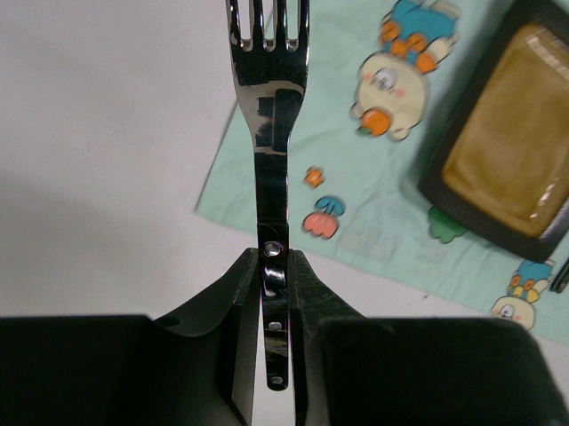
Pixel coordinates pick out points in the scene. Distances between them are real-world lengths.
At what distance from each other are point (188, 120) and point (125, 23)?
0.234 ft

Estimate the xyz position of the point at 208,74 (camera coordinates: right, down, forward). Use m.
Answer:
(-0.056, -0.103, 0.248)

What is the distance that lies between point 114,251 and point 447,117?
298 millimetres

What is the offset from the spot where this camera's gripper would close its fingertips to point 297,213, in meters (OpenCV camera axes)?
(0.015, -0.020, 0.143)

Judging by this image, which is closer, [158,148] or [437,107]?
[158,148]

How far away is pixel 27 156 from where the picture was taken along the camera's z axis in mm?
229

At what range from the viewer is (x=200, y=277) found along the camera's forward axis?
0.928ft

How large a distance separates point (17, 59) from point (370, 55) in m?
0.244

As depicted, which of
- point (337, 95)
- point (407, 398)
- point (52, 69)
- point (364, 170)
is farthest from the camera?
point (364, 170)

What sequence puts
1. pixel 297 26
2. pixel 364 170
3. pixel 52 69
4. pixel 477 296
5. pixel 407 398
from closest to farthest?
pixel 407 398
pixel 297 26
pixel 52 69
pixel 364 170
pixel 477 296

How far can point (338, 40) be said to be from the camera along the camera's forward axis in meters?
0.266

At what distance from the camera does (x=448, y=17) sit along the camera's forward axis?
0.930ft

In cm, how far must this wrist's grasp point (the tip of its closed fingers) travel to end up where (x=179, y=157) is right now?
14.3

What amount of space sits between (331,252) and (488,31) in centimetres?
23.4

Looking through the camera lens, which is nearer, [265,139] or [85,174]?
[265,139]

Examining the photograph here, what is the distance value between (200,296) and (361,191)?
23.2cm

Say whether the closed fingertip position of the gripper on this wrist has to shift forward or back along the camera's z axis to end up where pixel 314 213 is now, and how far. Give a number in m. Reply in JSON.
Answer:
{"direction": "forward", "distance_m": 0.147}

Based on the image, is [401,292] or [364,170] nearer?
[364,170]

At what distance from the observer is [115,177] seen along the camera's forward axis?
9.72 inches

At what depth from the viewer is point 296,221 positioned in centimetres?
29.4

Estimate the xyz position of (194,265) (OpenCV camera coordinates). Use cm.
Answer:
(-7.4, 3.8, 27.9)

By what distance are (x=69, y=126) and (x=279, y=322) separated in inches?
7.91

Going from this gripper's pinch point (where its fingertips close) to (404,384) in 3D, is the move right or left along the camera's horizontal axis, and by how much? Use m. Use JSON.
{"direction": "right", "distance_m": 0.016}

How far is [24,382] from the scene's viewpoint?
3.0 cm

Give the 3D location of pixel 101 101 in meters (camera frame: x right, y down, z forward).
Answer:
(-0.125, -0.079, 0.233)

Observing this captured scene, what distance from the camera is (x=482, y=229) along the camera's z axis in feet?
1.074

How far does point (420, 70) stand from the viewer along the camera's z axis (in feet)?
0.944
